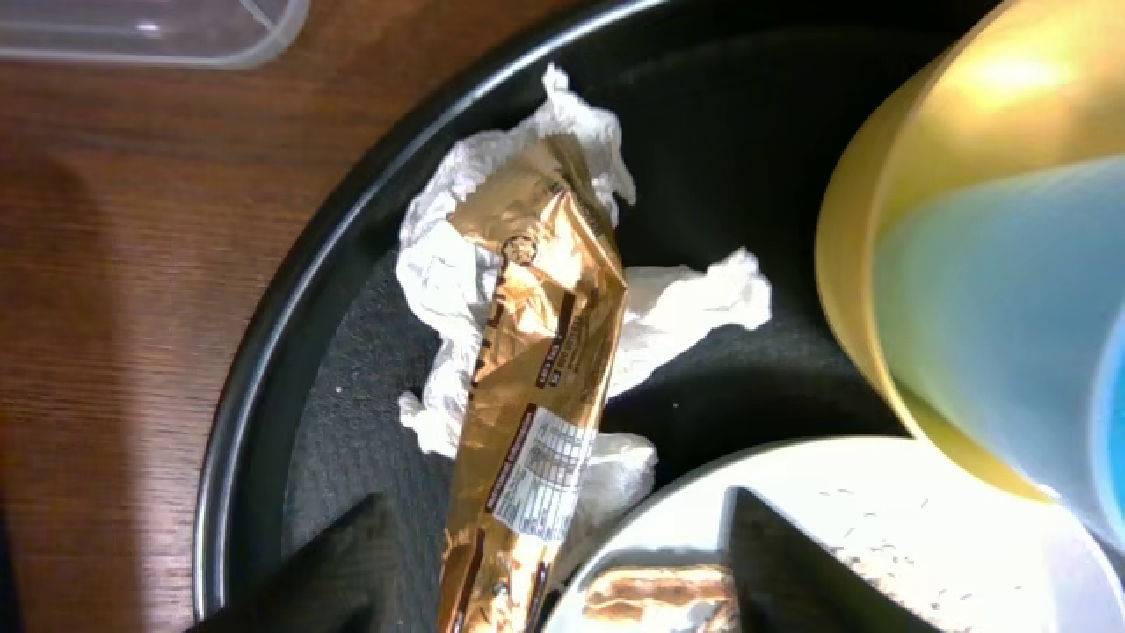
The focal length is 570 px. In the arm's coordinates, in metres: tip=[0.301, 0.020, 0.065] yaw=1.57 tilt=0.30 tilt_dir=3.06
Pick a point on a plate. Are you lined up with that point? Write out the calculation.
Plate: pixel (1002, 561)
Going straight down, the gripper lands at: (556, 454)
Offset right in the image ≈ 0.144 m
Offset up in the image ≈ -0.056 m
Image right, in the arm's axes = (cos(yaw), sin(yaw)) = (cos(1.57), sin(1.57)) = (0.001, 1.000)
Image up, in the arm's axes = (-sin(yaw), cos(yaw)) = (-1.000, 0.001)
Move = offset right · image right + offset up · image up = 0.144 · (0.001, 1.000) + (-0.056) · (-1.000, 0.001) = (0.056, 0.144) m
Target = tip + move = (0.301, 0.020) + (0.056, 0.144) = (0.357, 0.164) m
Length of the move = √(0.056² + 0.144²) = 0.155 m
Lined up (within 0.02 m)? 0.155 ≥ 0.02, so no
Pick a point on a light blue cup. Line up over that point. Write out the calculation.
Light blue cup: pixel (1002, 257)
Going straight down, the gripper lands at: (556, 454)
Offset right in the image ≈ 0.079 m
Offset up in the image ≈ 0.044 m
Image right, in the arm's axes = (cos(yaw), sin(yaw)) = (cos(1.57), sin(1.57)) = (0.001, 1.000)
Image up, in the arm's axes = (-sin(yaw), cos(yaw)) = (-1.000, 0.001)
Move = offset right · image right + offset up · image up = 0.079 · (0.001, 1.000) + 0.044 · (-1.000, 0.001) = (-0.044, 0.079) m
Target = tip + move = (0.301, 0.020) + (-0.044, 0.079) = (0.257, 0.099) m
Length of the move = √((-0.044)² + 0.079²) = 0.090 m
Lined up to begin with (within 0.02 m)? 0.090 ≥ 0.02, so no
